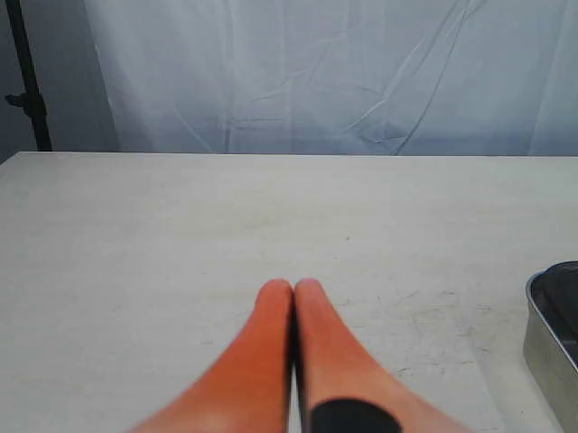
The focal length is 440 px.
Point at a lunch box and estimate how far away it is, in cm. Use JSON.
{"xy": [553, 346], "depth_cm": 29.5}
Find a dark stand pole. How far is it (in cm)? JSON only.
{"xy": [26, 82], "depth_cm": 68.5}
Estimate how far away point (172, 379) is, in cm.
33.1
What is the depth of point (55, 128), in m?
0.759
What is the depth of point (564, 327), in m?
0.297
